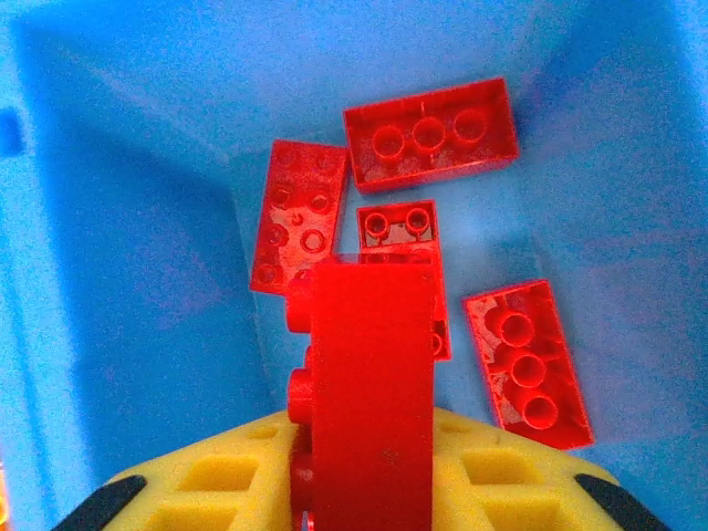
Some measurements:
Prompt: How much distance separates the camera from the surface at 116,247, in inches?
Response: 4.4 inches or so.

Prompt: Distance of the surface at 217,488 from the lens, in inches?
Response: It's 2.8 inches away.

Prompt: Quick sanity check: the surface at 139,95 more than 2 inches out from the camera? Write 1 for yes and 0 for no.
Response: 1

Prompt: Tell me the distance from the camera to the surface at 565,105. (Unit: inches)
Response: I'd say 5.0 inches.

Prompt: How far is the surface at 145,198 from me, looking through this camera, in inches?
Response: The camera is 5.1 inches from the surface at 145,198.

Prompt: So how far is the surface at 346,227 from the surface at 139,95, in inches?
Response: About 3.7 inches apart.

